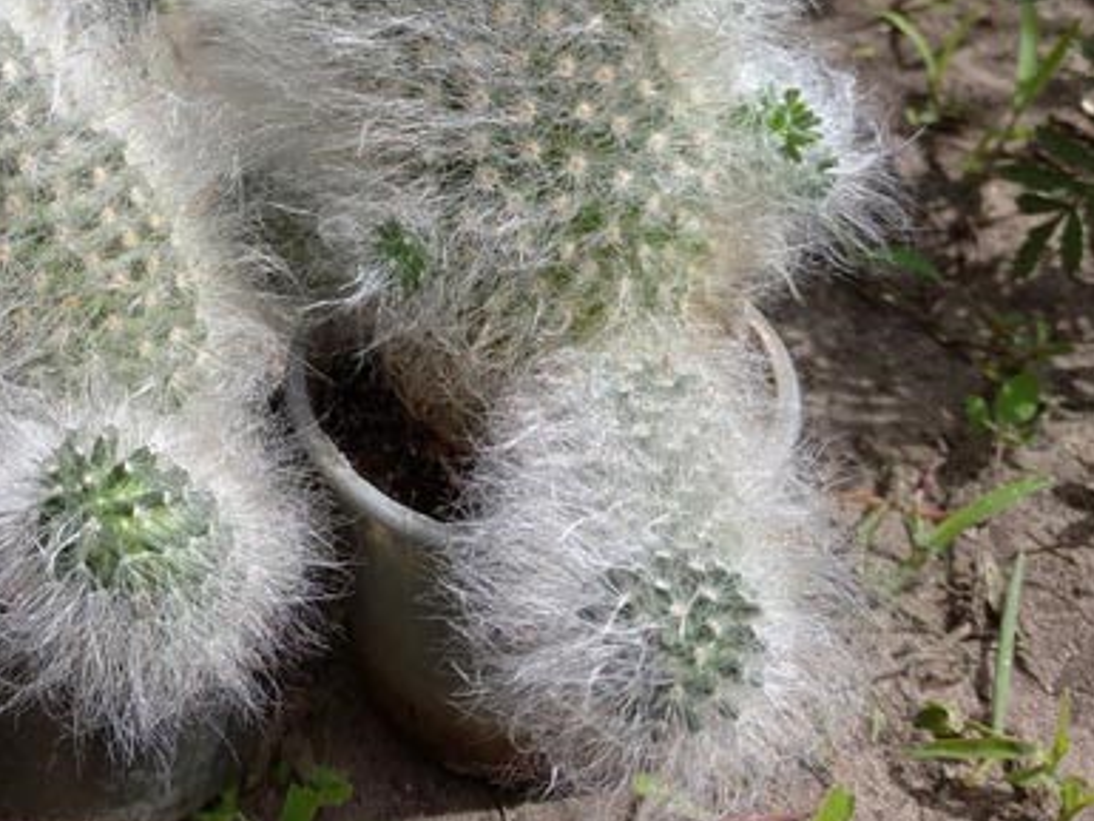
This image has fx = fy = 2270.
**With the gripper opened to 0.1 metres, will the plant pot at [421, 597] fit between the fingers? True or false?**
true

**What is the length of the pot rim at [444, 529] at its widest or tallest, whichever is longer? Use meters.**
0.072

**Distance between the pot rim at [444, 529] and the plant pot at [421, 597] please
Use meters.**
0.019

